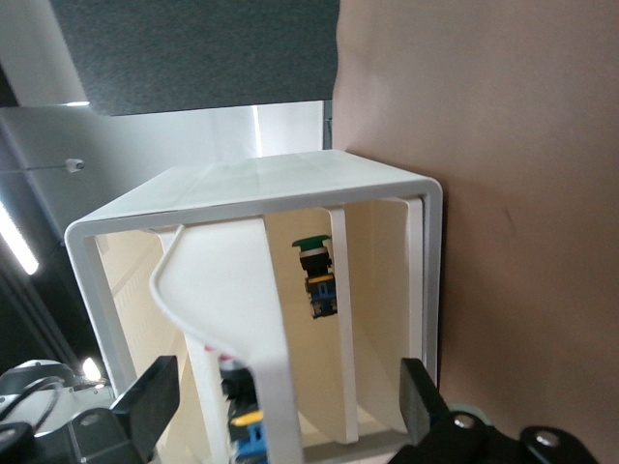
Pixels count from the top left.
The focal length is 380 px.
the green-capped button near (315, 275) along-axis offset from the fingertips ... 19.8 cm
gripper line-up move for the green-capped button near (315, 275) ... 1.3 cm to the right, 0.7 cm up
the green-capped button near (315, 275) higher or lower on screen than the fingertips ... higher
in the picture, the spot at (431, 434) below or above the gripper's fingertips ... below
